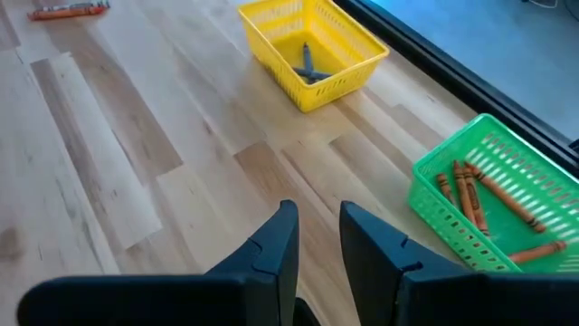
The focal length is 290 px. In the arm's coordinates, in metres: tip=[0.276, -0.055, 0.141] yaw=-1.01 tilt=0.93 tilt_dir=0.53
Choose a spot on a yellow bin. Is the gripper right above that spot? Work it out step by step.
Yellow bin: at (312, 49)
Where the gripper would land: (301, 288)
Gap right in the image ≈ 0.019 m
Gap up in the image ≈ 0.297 m
Image right, in the arm's axes = (cos(yaw), sin(yaw)) = (cos(-1.01), sin(-1.01)) = (0.532, -0.847)
Image up, in the arm's axes = (-sin(yaw), cos(yaw)) = (0.847, 0.532)
Move = gap right × image right + gap up × image up = 0.019 × (0.532, -0.847) + 0.297 × (0.847, 0.532) = (0.262, 0.142) m
New position = tip + move = (0.276, -0.055) + (0.262, 0.142) = (0.538, 0.087) m
Length of the move = √(0.262² + 0.142²) = 0.298 m
Lined up (within 0.02 m)? 0.298 ≥ 0.02, so no
